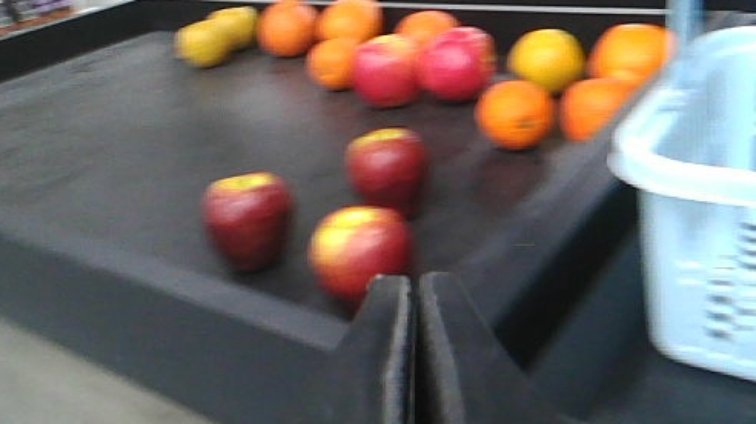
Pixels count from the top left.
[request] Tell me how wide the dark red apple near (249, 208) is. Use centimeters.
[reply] 7.1 cm
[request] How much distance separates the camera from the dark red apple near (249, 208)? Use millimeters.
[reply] 625 mm
